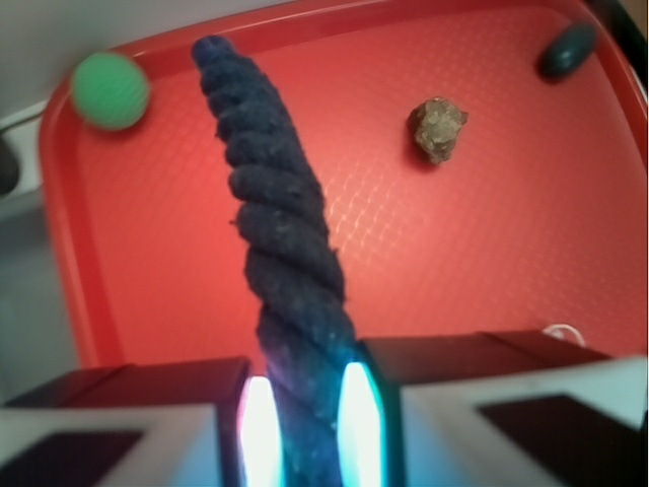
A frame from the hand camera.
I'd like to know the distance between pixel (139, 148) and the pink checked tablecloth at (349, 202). I don't see a pink checked tablecloth.
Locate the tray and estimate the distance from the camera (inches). (62, 253), 6.3 inches
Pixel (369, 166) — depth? 7.5 inches
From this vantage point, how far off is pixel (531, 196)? 7.8 inches
